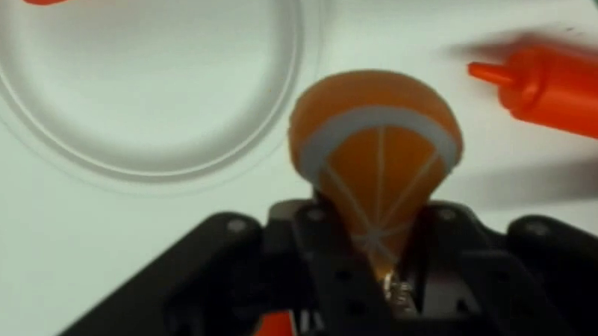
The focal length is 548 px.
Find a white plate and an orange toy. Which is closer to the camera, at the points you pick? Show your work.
White plate: pixel (143, 84), depth ≈ 28.4 cm
Orange toy: pixel (375, 152), depth ≈ 13.6 cm
Depths: 13.6 < 28.4
Closer: orange toy
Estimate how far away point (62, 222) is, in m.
0.331
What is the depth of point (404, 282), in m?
0.140
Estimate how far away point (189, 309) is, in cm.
9.9
